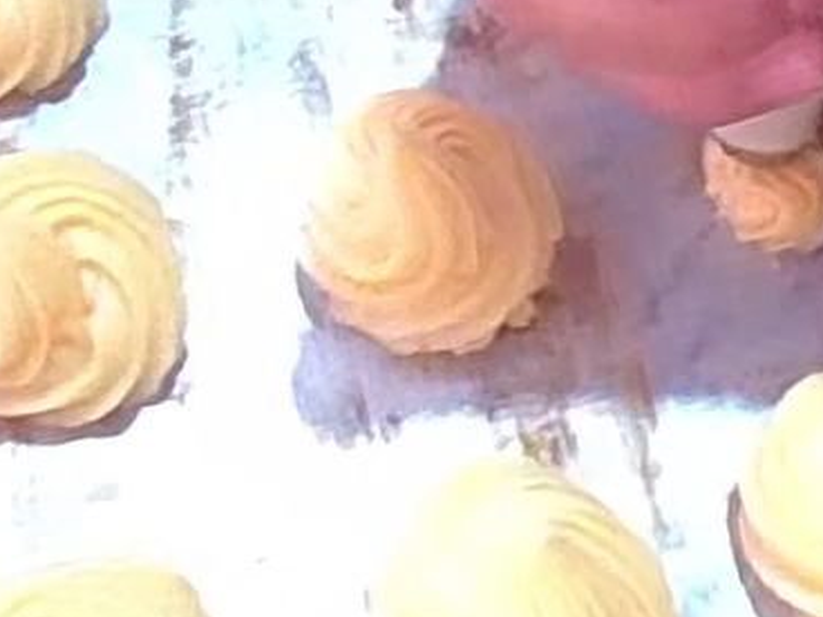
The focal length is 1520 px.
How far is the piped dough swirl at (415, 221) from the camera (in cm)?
22.0
